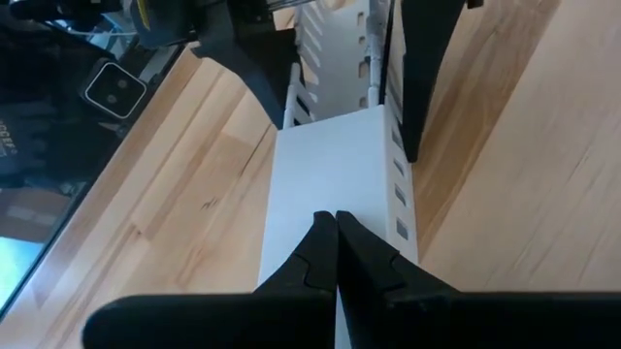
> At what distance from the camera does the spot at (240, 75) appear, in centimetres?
16.1 centimetres
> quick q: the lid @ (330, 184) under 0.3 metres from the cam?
yep
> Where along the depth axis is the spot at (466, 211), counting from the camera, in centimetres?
15.8 centimetres
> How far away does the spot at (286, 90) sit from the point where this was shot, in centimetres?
17.2 centimetres
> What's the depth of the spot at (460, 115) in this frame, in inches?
6.9 inches
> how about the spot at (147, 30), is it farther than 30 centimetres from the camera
nope
